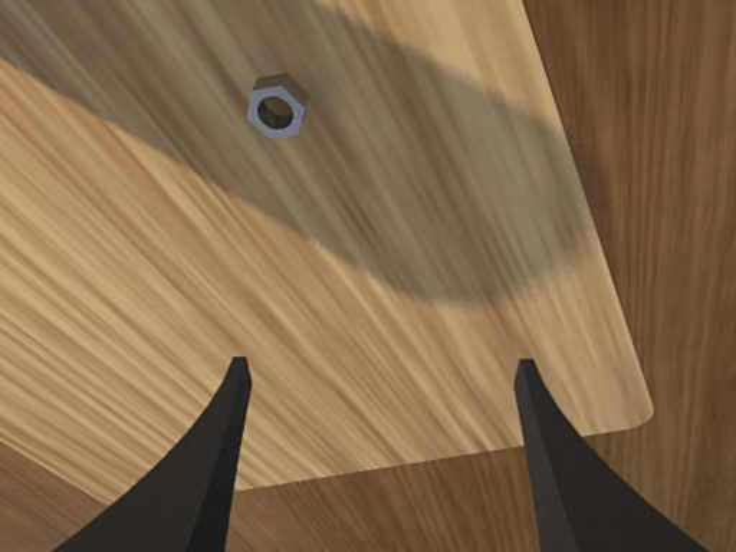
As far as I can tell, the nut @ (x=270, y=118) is 181 millimetres from the camera.
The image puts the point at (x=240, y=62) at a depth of 174 millimetres.
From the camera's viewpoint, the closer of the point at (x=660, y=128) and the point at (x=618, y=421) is the point at (x=660, y=128).
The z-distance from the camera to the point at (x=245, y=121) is 187 millimetres.
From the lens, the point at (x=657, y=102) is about 170 millimetres away.
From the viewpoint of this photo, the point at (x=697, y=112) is 171 millimetres away.
